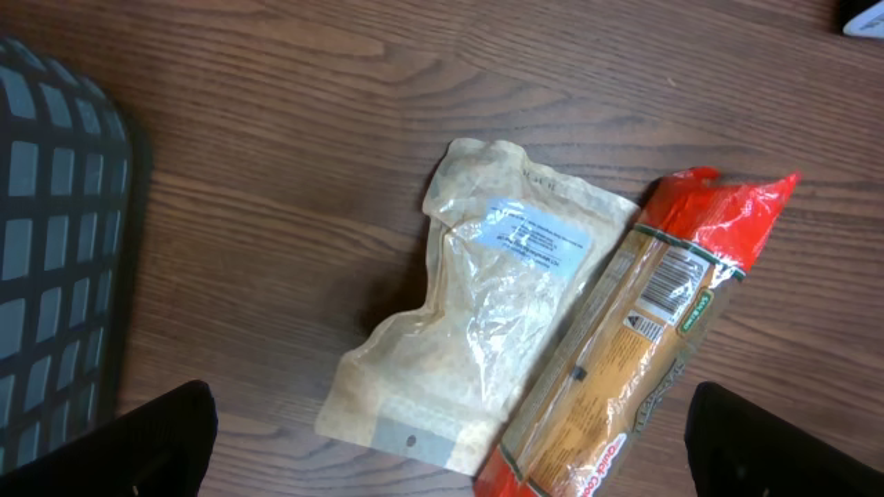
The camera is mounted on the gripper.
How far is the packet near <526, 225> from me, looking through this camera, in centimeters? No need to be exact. Depth: 29 cm.
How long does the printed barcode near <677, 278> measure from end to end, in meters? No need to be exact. It's 0.04 m long.
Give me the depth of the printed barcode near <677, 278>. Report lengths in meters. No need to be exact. 0.27 m.
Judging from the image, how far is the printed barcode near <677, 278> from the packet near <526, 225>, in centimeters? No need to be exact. Looks like 10 cm.
